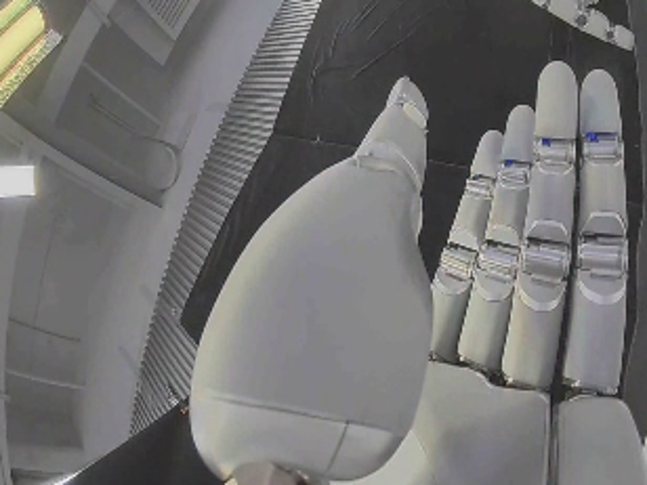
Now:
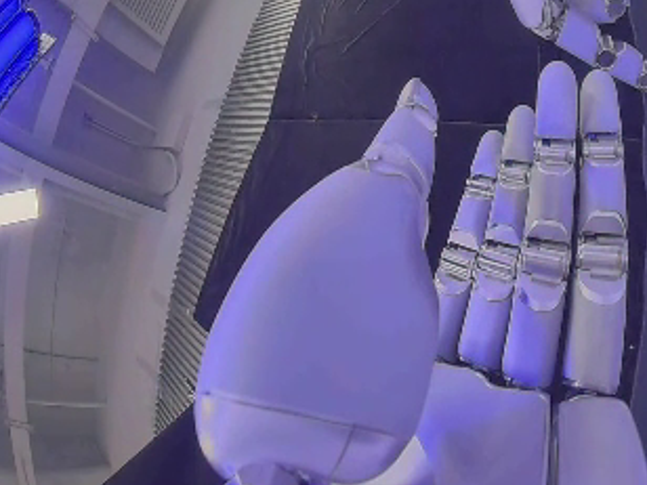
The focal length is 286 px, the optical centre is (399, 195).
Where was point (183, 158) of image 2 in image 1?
[183, 156]
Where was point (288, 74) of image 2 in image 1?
[295, 91]
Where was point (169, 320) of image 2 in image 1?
[155, 316]
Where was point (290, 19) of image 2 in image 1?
[302, 35]
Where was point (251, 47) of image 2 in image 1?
[260, 57]
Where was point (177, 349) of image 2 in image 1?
[160, 347]
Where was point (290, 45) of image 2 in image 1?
[300, 61]
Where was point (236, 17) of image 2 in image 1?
[248, 24]
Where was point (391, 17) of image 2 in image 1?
[401, 50]
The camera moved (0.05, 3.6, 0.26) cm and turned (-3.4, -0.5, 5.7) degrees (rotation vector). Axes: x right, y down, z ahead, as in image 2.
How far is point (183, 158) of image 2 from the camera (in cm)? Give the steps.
Same point in image 1: (183, 156)
Lens distortion: too large to triangulate
Depth by eye ≈ 137.8 cm
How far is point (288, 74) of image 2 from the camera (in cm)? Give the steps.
Same point in image 1: (295, 91)
Lens distortion: too large to triangulate
Depth by eye ≈ 113.0 cm
